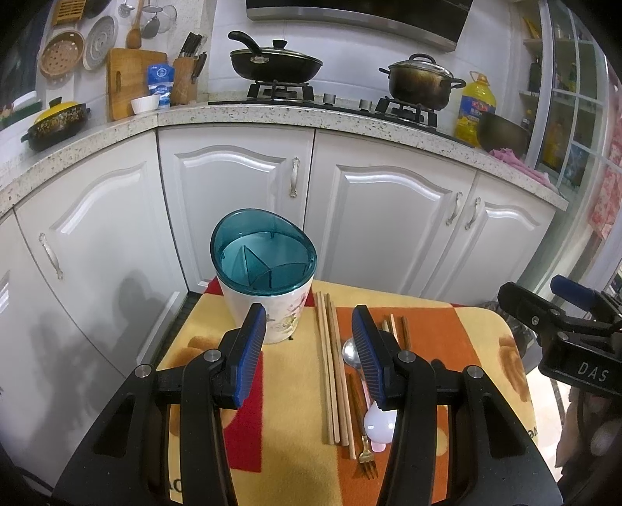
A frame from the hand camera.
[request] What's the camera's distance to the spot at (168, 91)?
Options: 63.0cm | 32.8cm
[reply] 63.0cm
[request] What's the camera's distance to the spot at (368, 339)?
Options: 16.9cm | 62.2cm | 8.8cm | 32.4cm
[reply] 8.8cm
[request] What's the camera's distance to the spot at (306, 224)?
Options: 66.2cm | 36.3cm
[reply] 66.2cm
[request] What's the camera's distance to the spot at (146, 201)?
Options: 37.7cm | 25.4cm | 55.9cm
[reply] 55.9cm
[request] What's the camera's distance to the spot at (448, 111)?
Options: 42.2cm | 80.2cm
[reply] 80.2cm
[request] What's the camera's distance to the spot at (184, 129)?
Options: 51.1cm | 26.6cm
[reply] 51.1cm
